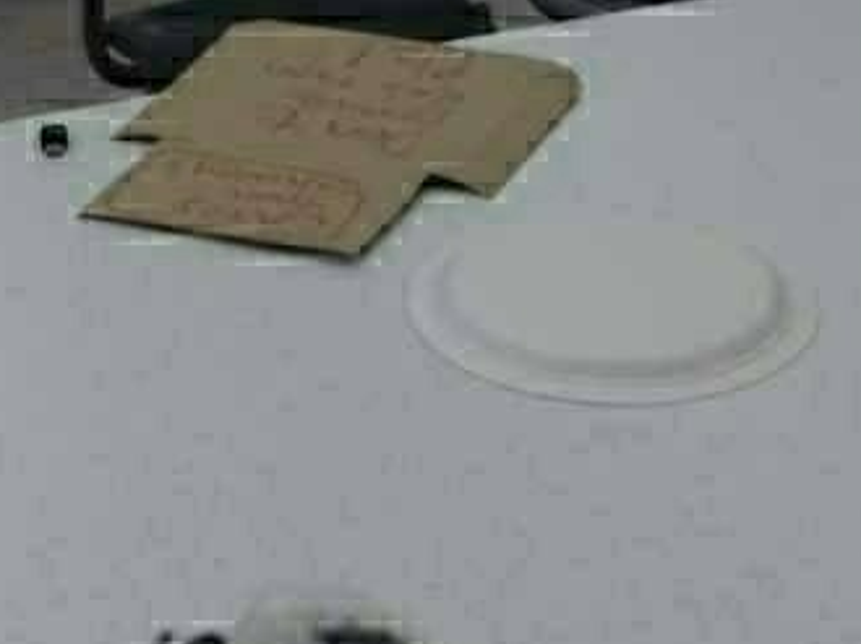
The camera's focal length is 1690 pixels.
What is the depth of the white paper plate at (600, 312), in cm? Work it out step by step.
True span ≈ 21.1 cm
Endpoints: (410, 312), (815, 312)
Span in pixels = 815 - 410 = 405 px
Distance = focal length · true span / span in pixels = 1690 · 21.1 / 405 = 88.0 cm
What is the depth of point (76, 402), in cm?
84.1
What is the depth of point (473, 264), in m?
0.93
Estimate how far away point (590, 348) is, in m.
0.85
